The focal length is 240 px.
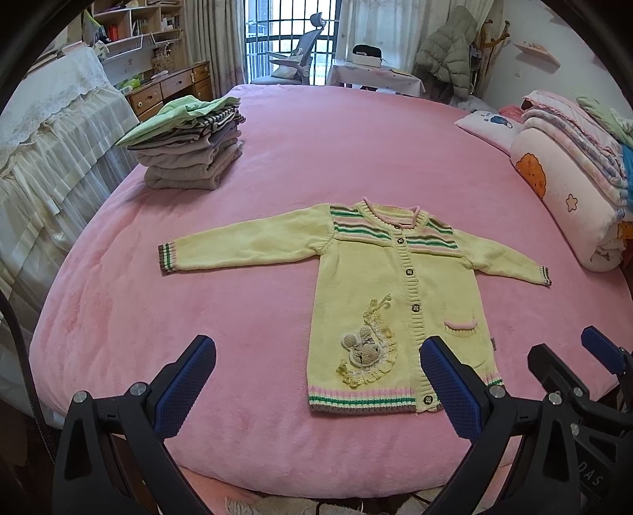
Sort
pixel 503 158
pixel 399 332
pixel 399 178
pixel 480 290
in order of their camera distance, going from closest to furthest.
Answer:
pixel 399 332 < pixel 480 290 < pixel 399 178 < pixel 503 158

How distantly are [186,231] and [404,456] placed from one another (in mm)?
524

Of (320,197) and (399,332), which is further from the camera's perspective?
(320,197)

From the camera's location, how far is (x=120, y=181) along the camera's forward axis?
920 mm

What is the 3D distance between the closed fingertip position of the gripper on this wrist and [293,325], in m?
0.22

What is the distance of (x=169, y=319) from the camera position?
325 mm

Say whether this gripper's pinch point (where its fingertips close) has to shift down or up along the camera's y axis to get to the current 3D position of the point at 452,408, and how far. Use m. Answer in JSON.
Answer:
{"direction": "down", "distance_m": 0.020}

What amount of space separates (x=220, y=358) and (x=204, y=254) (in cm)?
18.6

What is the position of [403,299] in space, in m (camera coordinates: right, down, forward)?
(0.138, 0.047, 0.365)

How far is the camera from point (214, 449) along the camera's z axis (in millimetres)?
225

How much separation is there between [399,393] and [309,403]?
0.389 feet

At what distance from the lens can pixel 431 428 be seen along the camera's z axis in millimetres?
248

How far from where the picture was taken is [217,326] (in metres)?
0.33

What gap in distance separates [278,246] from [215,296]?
138 mm

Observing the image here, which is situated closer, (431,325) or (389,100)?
(431,325)

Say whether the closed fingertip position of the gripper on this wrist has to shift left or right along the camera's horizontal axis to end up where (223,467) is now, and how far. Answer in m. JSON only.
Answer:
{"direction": "left", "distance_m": 0.114}

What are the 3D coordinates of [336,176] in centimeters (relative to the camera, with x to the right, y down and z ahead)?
(5.1, -22.7, 56.7)

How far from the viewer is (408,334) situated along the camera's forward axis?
1.088 ft

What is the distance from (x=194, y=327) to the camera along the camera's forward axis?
0.32 metres

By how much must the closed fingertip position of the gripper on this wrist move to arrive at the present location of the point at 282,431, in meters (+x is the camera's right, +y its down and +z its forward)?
(-0.040, 0.163, 0.119)

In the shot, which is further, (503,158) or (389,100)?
(389,100)

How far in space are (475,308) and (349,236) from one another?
0.879 feet

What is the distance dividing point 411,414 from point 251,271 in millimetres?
323

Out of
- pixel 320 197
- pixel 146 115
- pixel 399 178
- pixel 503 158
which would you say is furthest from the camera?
pixel 146 115

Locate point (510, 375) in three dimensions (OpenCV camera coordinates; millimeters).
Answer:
(331, 179, 285)

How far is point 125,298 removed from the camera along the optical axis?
0.33 metres

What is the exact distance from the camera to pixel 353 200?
1.689ft
